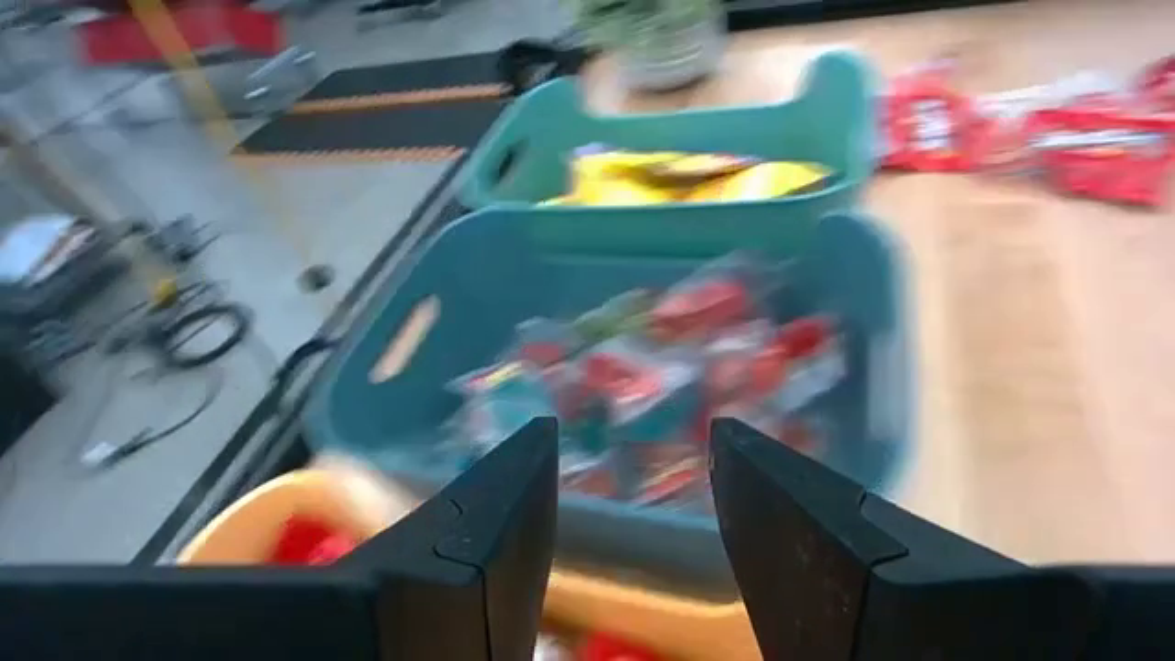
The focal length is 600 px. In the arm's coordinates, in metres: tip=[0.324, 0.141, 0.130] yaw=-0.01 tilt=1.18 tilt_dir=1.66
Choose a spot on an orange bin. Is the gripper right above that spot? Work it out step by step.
Orange bin: at (691, 630)
Spot straight below the gripper: (702, 621)
Offset right in the picture ≈ -0.005 m
Offset up in the picture ≈ 0.002 m
Picture right, in the arm's axes = (cos(yaw), sin(yaw)) = (cos(-0.01), sin(-0.01)) = (1.000, -0.010)
Picture up, in the arm's axes = (-sin(yaw), cos(yaw)) = (0.010, 1.000)
Move = offset right × picture right + offset up × picture up = -0.005 × (1.000, -0.010) + 0.002 × (0.010, 1.000) = (-0.005, 0.002) m
Goal = tip + move = (0.324, 0.141) + (-0.005, 0.002) = (0.319, 0.143) m
Distance to move = √((-0.005)² + 0.002²) = 0.005 m
Lined up (within 0.02 m)? 0.005 < 0.02, so yes
